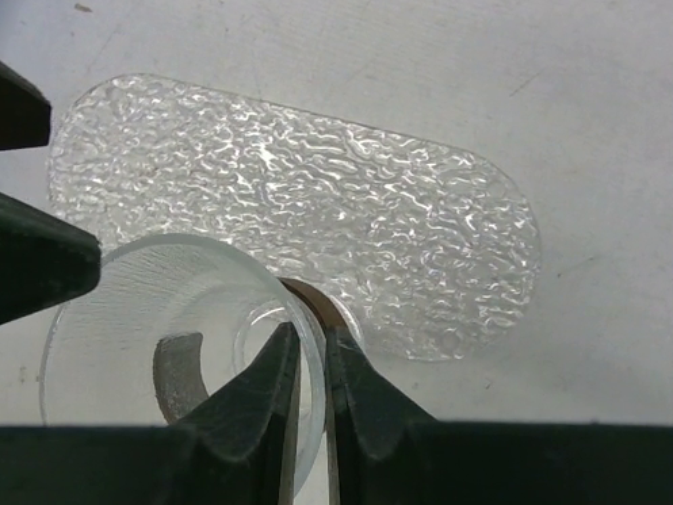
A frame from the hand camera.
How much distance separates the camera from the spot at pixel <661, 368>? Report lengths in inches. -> It's roughly 10.6 inches from the lens.
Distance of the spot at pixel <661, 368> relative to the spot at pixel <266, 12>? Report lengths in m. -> Looks like 0.286 meters.
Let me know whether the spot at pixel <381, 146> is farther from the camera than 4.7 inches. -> yes
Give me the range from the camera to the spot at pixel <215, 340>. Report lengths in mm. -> Somewhere near 199 millimeters.
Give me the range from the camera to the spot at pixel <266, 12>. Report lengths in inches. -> I'd say 12.1 inches.
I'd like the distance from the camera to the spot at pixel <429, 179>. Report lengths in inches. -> I'd estimate 11.4 inches.
